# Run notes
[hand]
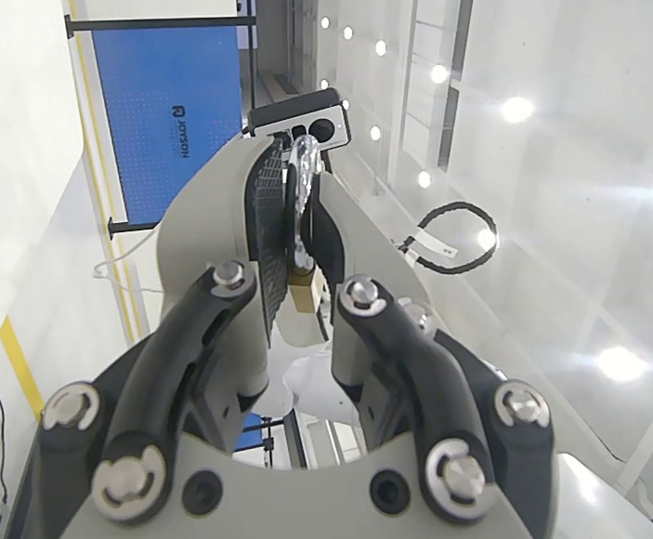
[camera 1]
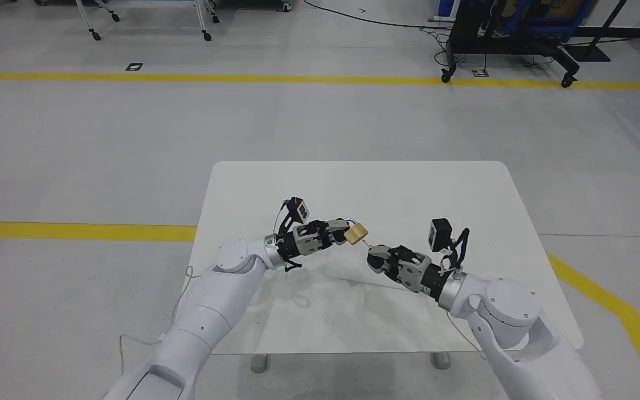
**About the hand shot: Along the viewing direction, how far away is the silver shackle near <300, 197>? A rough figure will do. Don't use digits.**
Twelve centimetres.

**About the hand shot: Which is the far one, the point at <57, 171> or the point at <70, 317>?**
The point at <70, 317>.

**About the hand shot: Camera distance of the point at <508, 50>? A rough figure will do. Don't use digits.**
Four hundred fifty-one centimetres.

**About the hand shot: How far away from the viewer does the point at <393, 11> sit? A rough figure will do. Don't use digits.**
Five hundred eighty-seven centimetres.

